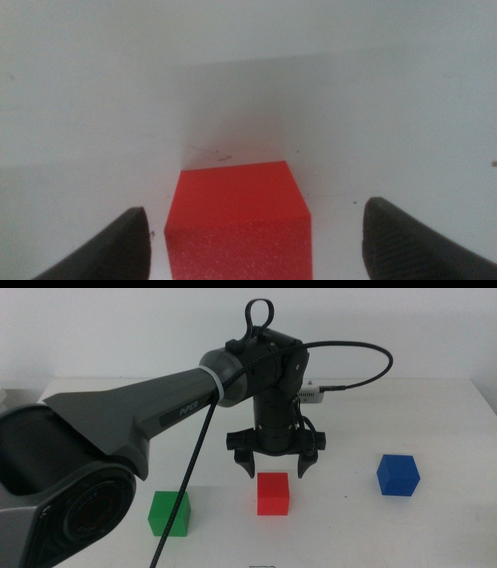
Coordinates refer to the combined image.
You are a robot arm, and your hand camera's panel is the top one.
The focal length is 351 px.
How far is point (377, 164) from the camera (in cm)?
17.2
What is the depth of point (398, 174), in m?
0.17
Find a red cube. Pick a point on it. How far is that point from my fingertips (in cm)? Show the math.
Where the fingertips would meet: at (259, 231), depth ≈ 11.9 cm
Red cube: at (238, 225), depth ≈ 12.0 cm
Forward = object depth − fingertip depth = 12.0 − 11.9 = 0.1 cm
Right of the fingertips ≈ -0.7 cm
Down from the fingertips ≈ -0.2 cm
Total distance = √(forward² + right² + down²) = √(0.1² + (-0.7)² + (-0.2)²) = 0.7 cm
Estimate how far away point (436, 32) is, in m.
0.16
